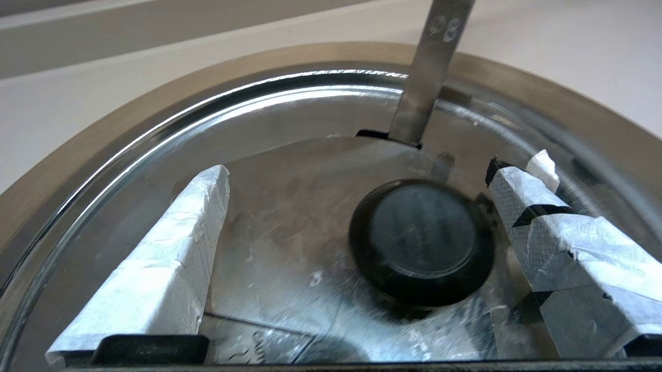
sensor-to-point at (292,67) distance: 7.1 inches
the point at (557,142) z-depth: 5.6 inches
the point at (206,83) vs the point at (408,231) farther: The point at (206,83)
depth at the point at (227,160): 6.2 inches
distance camera to the point at (611,149): 5.4 inches
range to the point at (192,243): 3.4 inches
